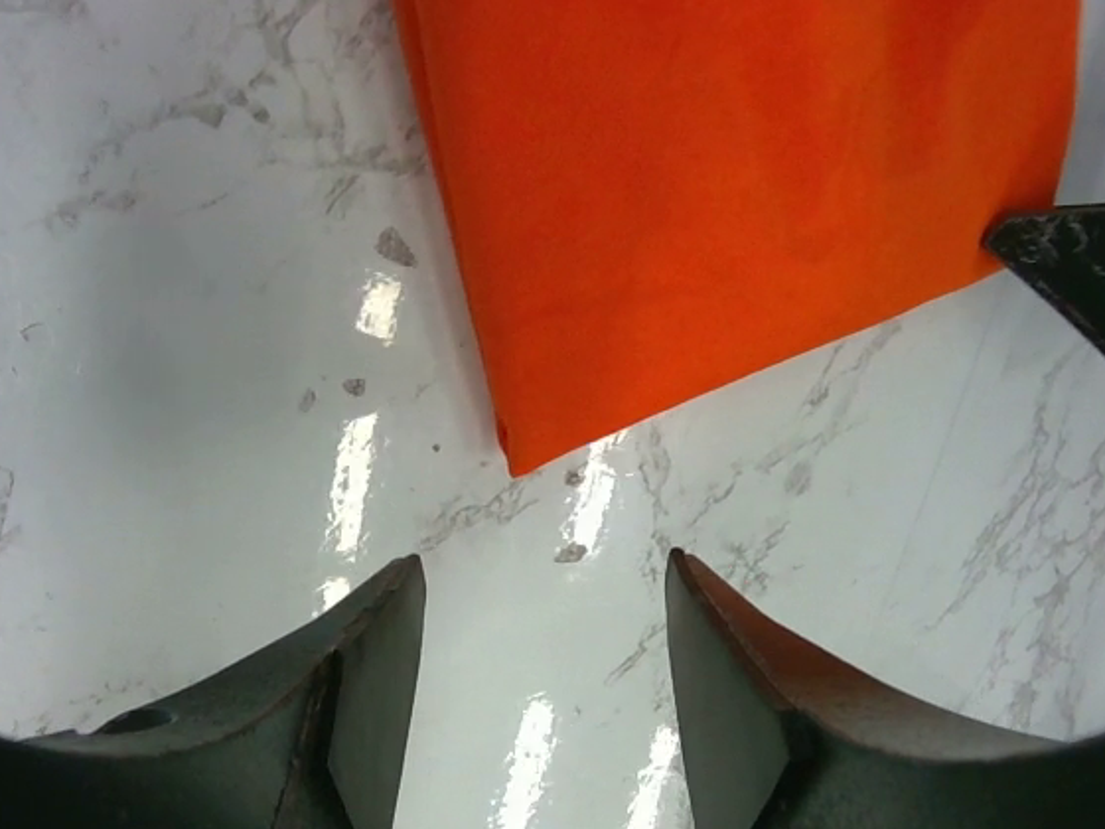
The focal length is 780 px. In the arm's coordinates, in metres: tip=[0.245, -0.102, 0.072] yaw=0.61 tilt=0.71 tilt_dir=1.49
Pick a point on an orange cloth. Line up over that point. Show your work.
Orange cloth: at (693, 192)
Going straight down, the gripper lands at: (425, 474)
Error right in the image ≈ 0.061 m
Error up in the image ≈ 0.068 m
Image right, in the arm's axes = (cos(yaw), sin(yaw)) = (cos(0.61), sin(0.61)) = (0.820, 0.573)
Image up, in the arm's axes = (-sin(yaw), cos(yaw)) = (-0.573, 0.820)
Move = error right * image right + error up * image up = 0.061 * (0.820, 0.573) + 0.068 * (-0.573, 0.820) = (0.011, 0.091) m
New position = tip + move = (0.245, -0.102) + (0.011, 0.091) = (0.256, -0.011) m
Distance to move = sqrt(0.011^2 + 0.091^2) = 0.092 m
Already lined up (within 0.02 m)? 0.092 >= 0.02, so no
